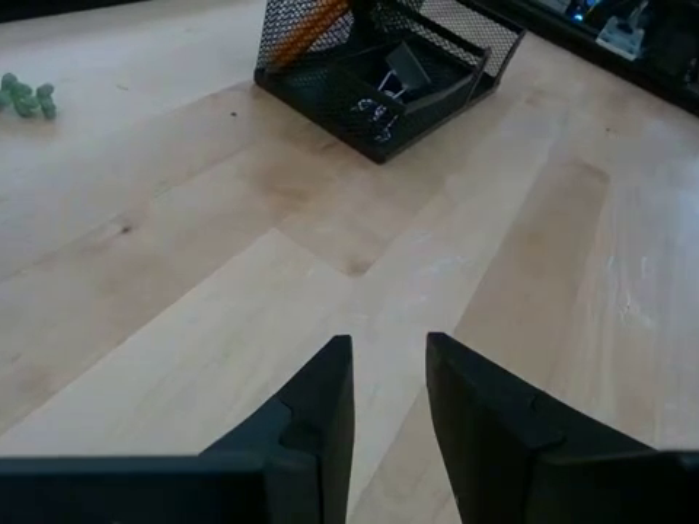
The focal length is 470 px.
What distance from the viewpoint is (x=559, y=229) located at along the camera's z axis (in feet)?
0.955

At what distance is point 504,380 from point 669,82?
2.011 feet

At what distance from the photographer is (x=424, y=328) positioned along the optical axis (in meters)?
0.204

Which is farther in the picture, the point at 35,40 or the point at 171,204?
the point at 35,40

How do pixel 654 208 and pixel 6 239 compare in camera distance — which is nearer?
pixel 6 239

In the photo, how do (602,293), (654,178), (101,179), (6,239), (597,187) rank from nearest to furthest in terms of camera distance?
(6,239) < (101,179) < (602,293) < (597,187) < (654,178)

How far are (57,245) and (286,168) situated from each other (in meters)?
0.116

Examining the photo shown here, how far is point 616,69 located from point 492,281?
1.511 feet

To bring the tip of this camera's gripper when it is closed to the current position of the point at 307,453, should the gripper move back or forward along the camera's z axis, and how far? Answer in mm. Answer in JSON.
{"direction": "back", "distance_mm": 52}

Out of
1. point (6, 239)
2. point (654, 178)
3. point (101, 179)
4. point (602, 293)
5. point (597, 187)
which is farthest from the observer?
point (654, 178)

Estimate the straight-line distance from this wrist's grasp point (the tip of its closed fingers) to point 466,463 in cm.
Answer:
3.5

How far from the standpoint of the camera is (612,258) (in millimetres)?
286

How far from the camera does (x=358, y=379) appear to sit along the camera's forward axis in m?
0.177

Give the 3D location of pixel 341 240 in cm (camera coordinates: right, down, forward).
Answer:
(-0.4, -1.0, 22.6)

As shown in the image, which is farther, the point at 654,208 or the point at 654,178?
the point at 654,178

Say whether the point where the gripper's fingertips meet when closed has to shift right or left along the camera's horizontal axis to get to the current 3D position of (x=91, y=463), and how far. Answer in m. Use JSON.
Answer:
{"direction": "left", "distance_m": 0.028}

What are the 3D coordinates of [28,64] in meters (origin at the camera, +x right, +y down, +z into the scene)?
(-0.171, -0.105, 0.246)

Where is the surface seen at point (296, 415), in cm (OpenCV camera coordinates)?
(-0.8, 2.2, 6.7)

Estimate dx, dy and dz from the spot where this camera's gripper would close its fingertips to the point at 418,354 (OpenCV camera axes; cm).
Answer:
(2.0, 1.8, 8.4)

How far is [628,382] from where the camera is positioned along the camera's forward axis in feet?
0.717

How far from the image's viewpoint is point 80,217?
0.189 meters

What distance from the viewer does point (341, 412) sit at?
2.92 inches

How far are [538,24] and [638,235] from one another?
37.3 centimetres

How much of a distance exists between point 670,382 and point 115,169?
280mm

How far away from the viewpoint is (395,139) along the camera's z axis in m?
0.281

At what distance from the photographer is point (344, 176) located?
0.262m

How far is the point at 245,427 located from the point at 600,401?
19.1cm
